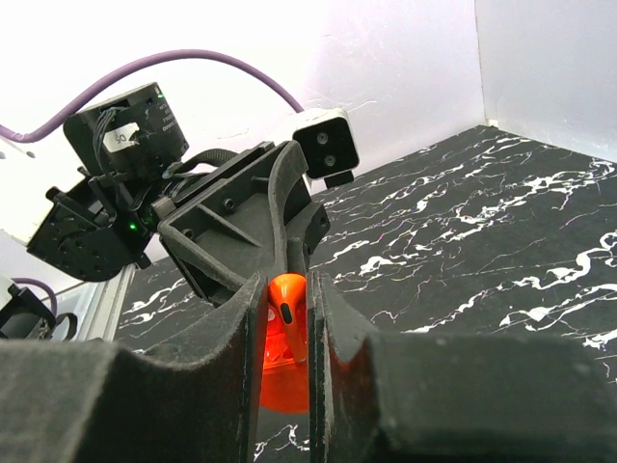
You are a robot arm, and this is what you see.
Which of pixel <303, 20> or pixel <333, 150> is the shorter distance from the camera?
pixel <333, 150>
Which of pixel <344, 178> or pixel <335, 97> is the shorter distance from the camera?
pixel <344, 178>
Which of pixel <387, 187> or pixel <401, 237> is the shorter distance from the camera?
pixel <401, 237>
